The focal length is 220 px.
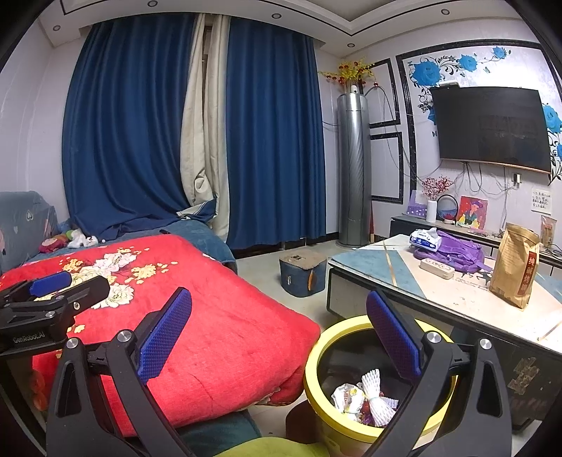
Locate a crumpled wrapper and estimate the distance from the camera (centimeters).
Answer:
(348,397), 33.5 centimeters

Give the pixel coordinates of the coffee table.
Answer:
(404,281)

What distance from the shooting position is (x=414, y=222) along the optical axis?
1.587 meters

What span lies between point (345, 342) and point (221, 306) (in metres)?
0.241

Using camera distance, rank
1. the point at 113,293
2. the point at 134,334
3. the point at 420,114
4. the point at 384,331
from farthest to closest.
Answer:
the point at 420,114 → the point at 113,293 → the point at 384,331 → the point at 134,334

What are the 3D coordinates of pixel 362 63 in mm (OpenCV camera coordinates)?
(1057, -2120, 1967)

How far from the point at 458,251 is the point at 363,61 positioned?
2615 mm

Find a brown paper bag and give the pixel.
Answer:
(515, 265)

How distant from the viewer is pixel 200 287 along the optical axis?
383mm

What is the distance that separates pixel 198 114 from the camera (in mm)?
1585

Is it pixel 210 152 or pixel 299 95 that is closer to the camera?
pixel 210 152

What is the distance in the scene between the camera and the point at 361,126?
2.077 m

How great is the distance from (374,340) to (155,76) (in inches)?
89.87

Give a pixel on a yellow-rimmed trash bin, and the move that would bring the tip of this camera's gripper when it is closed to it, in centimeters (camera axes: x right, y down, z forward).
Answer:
(318,355), offset (6.0, 15.8, 16.4)

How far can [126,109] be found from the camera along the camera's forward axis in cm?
127.9

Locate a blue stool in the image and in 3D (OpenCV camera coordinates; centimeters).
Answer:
(302,272), at (14.9, 26.8, 136.1)

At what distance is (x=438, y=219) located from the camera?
1.655 metres

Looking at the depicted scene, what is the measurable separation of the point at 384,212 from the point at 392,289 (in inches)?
75.55

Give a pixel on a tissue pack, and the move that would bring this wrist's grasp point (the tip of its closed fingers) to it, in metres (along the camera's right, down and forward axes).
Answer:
(425,239), offset (0.685, 0.003, 0.715)

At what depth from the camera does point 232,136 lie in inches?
72.67

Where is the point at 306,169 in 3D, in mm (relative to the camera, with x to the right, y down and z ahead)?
(291, -664, 2243)

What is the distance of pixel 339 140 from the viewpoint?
2.308 meters

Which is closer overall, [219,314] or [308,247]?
[219,314]
